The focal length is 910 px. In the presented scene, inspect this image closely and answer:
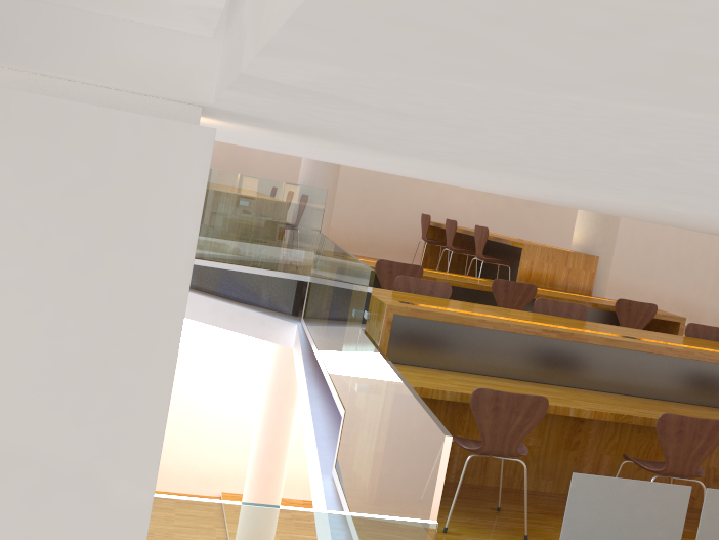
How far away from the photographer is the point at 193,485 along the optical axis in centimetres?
1172

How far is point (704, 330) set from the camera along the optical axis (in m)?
6.28

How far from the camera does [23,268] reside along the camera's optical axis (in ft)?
3.96

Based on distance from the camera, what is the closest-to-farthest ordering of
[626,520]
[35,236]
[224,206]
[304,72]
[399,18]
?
[399,18] < [304,72] < [35,236] < [626,520] < [224,206]

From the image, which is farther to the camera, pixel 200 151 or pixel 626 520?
pixel 626 520

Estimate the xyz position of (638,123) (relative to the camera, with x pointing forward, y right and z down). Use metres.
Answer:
(0.62, 0.19, -0.10)

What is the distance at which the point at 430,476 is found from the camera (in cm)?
298

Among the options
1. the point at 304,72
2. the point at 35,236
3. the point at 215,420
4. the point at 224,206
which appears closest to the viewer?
the point at 304,72

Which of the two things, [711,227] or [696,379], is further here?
[696,379]

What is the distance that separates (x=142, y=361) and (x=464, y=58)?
34.7 inches

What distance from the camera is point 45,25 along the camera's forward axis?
3.72 ft

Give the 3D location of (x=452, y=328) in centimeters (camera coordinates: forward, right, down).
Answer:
(498, 51, 32)

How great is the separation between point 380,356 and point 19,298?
303 cm

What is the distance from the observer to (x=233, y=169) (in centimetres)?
1135

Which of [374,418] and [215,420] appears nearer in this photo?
[374,418]

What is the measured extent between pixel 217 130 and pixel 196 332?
9.86m

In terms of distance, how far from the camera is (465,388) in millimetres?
4568

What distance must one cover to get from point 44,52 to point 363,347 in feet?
11.9

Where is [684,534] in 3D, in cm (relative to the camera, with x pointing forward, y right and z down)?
(485, 173, 141)

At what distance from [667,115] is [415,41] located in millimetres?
189

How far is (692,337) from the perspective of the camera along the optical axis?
6.25m

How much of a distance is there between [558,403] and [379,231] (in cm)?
734

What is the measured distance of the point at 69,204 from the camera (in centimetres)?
121
